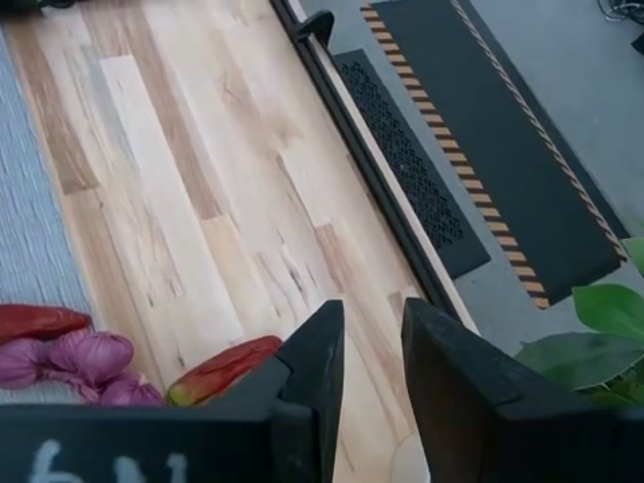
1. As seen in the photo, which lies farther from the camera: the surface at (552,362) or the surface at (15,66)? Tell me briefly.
The surface at (15,66) is further away.
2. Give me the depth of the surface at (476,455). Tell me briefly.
Somewhere near 7 cm.
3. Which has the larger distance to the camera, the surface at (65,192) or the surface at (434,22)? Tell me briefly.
The surface at (434,22) is deeper.
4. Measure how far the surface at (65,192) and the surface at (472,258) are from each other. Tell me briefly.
Roughly 74 cm in a straight line.
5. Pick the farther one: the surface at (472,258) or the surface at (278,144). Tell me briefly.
The surface at (472,258) is further away.
